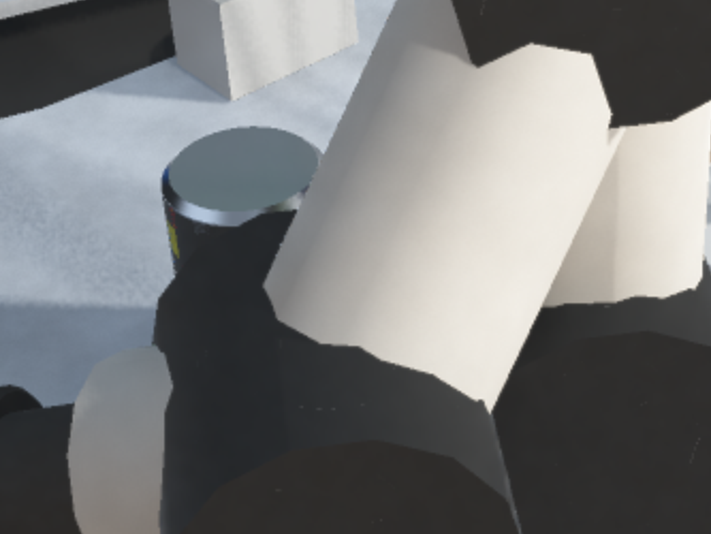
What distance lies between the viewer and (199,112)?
1.246m

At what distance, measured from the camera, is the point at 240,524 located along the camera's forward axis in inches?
25.95

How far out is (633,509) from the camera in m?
0.786

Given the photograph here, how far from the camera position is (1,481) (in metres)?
0.745

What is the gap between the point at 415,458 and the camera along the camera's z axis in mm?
652

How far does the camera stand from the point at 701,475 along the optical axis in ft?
2.558

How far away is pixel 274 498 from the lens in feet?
2.148
